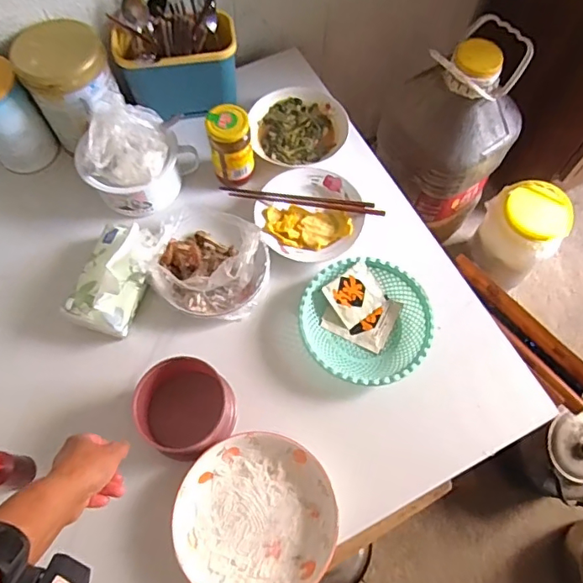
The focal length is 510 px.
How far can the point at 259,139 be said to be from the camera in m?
0.862

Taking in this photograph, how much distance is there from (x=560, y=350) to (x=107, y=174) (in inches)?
30.28

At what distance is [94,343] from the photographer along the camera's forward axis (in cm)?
74.3

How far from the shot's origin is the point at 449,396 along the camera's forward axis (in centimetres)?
72.8

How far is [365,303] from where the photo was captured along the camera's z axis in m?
0.746

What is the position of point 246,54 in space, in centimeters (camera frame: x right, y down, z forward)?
(-8.6, -45.5, 97.4)

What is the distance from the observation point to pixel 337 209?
2.639 feet

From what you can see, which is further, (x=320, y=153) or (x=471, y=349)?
(x=320, y=153)

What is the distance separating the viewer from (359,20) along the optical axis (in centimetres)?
106.2

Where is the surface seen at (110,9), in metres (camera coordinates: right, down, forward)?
(-0.274, -0.427, 0.769)

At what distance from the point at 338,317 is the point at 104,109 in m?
0.450

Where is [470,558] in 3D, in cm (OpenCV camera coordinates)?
(37.1, 55.1, 105.0)

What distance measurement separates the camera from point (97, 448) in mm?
493

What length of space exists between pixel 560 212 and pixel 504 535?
26.99 inches

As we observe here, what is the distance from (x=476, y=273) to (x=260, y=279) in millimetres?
405

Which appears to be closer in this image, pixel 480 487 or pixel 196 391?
pixel 196 391

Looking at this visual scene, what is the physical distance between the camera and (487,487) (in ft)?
3.560

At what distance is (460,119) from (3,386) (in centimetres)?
87.9

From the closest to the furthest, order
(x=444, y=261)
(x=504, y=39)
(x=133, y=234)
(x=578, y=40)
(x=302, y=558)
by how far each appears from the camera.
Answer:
(x=302, y=558) → (x=133, y=234) → (x=444, y=261) → (x=504, y=39) → (x=578, y=40)

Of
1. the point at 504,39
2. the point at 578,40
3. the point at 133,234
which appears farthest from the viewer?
the point at 578,40

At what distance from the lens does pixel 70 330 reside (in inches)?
29.29

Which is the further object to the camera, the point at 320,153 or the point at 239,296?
the point at 320,153

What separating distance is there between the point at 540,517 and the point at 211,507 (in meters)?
0.777
